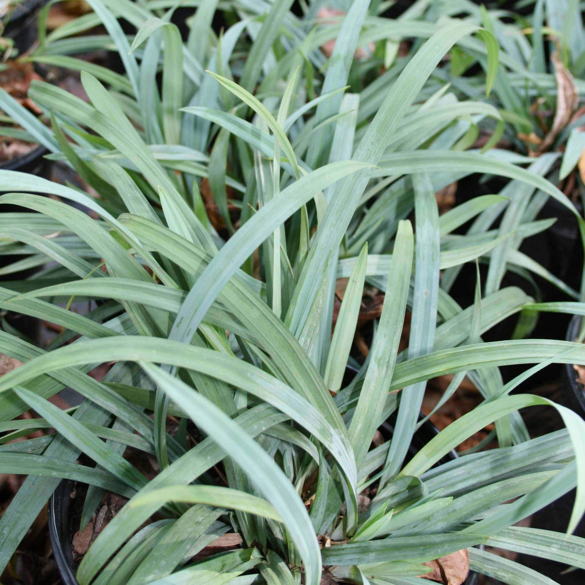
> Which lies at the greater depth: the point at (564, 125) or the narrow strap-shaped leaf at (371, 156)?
The point at (564, 125)
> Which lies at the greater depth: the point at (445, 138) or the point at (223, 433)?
The point at (445, 138)
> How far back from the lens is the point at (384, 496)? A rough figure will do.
39 centimetres
